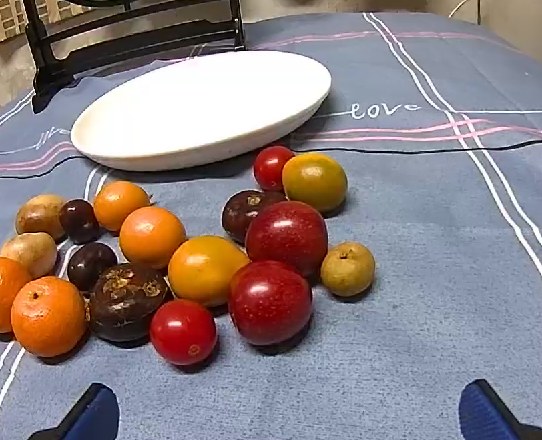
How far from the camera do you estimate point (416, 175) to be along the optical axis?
0.280 m

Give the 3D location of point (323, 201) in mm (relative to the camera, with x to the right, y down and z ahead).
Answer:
(32, -11, 249)

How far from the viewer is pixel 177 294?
0.655 ft

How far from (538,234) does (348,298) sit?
133 mm

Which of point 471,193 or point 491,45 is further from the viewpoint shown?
point 491,45

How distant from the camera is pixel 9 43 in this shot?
1.199m

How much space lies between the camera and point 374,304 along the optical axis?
0.195 m

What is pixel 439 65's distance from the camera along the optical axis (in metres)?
0.448

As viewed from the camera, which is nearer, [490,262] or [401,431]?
[401,431]

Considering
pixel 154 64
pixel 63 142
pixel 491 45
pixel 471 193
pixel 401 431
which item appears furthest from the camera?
pixel 154 64

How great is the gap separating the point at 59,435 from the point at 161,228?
0.158 metres

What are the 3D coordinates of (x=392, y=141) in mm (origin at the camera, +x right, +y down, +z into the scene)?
(98, -66, 322)

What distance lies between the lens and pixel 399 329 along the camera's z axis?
0.592ft

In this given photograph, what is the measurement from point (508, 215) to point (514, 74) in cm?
30.2

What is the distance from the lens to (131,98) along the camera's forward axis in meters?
0.445

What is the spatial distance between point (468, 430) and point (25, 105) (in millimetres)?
743

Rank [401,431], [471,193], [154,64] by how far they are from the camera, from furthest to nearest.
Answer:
[154,64], [471,193], [401,431]

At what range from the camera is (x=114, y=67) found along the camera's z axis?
659mm

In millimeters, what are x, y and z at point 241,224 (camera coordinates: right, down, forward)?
(-17, 2, 237)

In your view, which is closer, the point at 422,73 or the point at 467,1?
the point at 422,73

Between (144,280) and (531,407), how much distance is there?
19.2cm

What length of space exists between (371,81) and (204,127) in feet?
0.617

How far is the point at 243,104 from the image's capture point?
411 millimetres
